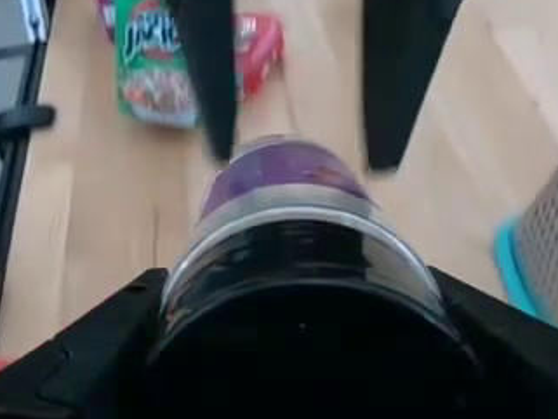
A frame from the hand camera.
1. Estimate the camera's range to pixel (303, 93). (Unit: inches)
19.1
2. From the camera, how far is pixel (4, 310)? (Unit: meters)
0.377
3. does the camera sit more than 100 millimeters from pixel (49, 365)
no
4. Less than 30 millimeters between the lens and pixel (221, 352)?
no
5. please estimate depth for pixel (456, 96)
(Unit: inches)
18.5
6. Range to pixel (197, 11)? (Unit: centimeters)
12.1
